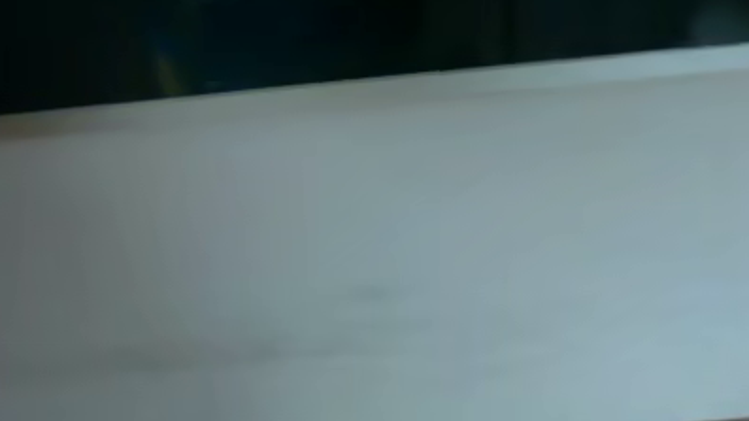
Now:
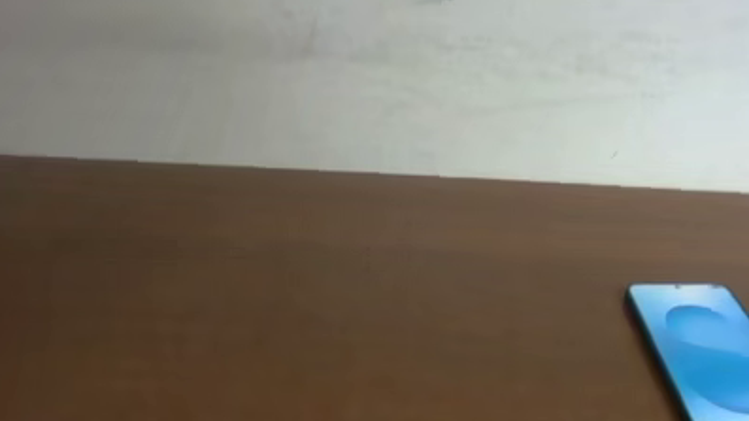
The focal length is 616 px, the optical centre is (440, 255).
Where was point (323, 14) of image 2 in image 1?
[284, 321]
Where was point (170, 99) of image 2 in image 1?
[144, 413]
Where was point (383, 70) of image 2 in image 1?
[343, 362]
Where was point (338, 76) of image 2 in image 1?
[302, 372]
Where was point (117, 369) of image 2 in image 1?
out of view
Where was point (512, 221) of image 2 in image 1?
out of view
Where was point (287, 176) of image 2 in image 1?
out of view
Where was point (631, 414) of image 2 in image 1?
out of view
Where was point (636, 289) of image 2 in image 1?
out of view
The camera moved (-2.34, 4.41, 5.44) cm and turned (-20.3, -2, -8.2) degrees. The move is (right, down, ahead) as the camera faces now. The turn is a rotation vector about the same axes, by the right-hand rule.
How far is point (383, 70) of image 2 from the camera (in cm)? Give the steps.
In image 1: (343, 362)
Lens distortion: small
Without the rotation = (343, 362) rotated by (20.3, 2, 8.2) degrees = (366, 129)
Disparity in y = 129 − 70 = 59 px
Pixels from centre = 129 − 255 = -126 px
Depth = (focal length × move down − pixels from centre × move ahead) / disparity = (616 × 4.41 − (-126) × 5.44) / 59 = (2716.56 − (-685.44)) / 59 = 3402 / 59 = 57.7 cm
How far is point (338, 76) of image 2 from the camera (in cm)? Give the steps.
In image 1: (302, 372)
Lens distortion: small
Without the rotation = (302, 372) rotated by (20.3, 2, 8.2) degrees = (325, 133)
Disparity in y = 133 − 76 = 57 px
Pixels from centre = 133 − 255 = -122 px
Depth = (focal length × move down − pixels from centre × move ahead) / disparity = (616 × 4.41 − (-122) × 5.44) / 57 = (2716.56 − (-663.68)) / 57 = 3380.24 / 57 = 59.3 cm
